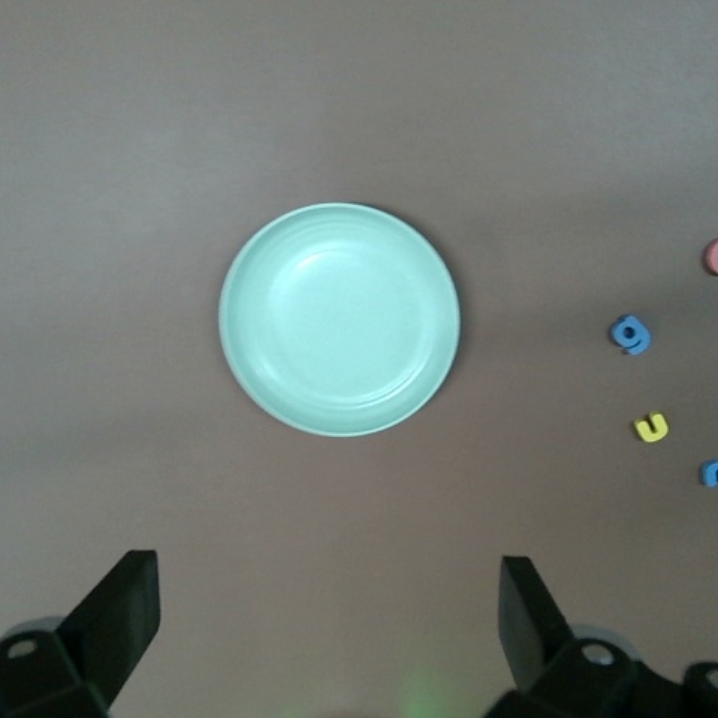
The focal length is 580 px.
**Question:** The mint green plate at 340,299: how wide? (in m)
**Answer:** Roughly 0.199 m.

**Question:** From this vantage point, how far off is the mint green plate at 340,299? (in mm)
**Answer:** Maybe 502 mm.

